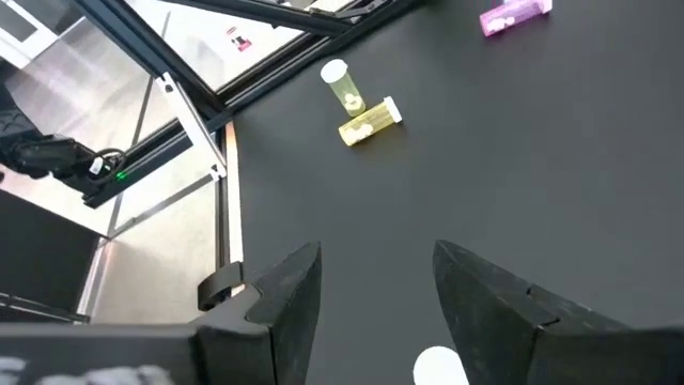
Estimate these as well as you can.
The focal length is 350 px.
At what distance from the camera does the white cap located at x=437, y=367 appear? Approximately 17.2 cm.
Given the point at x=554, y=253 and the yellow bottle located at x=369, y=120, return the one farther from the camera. The yellow bottle located at x=369, y=120.
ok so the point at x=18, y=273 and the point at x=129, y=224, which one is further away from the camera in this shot The point at x=129, y=224.
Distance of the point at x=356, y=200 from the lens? Approximately 33.0 cm.
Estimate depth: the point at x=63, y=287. Approximately 178.2 cm.
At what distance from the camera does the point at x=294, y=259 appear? Approximately 8.9 cm.
